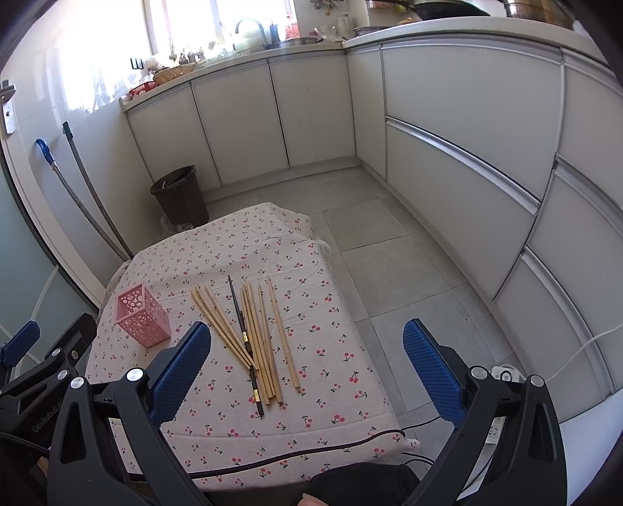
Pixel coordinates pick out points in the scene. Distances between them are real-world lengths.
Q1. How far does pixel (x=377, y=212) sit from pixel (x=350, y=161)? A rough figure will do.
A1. 0.50 m

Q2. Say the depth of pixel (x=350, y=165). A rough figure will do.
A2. 1.38 m

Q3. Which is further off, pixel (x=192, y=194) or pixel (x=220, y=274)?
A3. pixel (x=192, y=194)

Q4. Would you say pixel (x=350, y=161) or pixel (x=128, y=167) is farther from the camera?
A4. pixel (x=350, y=161)

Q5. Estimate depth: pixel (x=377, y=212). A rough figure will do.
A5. 1.04 m

